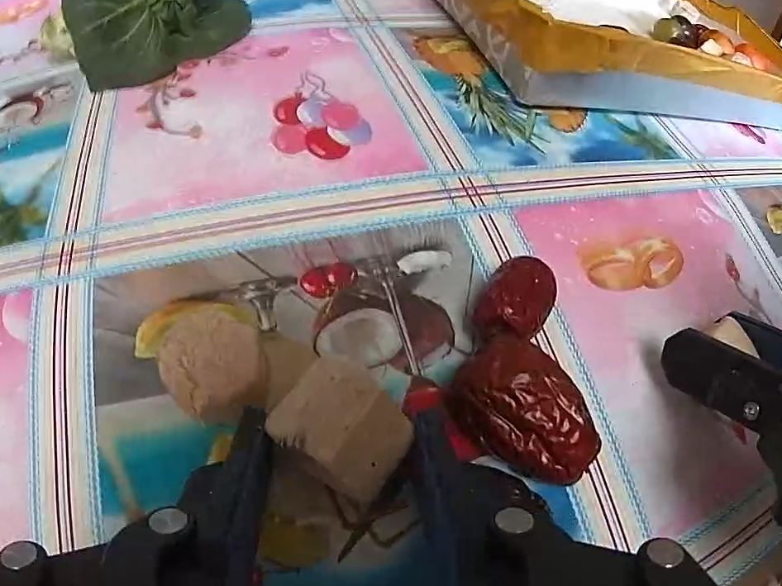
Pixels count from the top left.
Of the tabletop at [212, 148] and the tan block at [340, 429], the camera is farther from the tabletop.
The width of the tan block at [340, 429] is 0.029 m.
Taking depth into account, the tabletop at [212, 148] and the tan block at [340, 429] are 0.130 m apart.
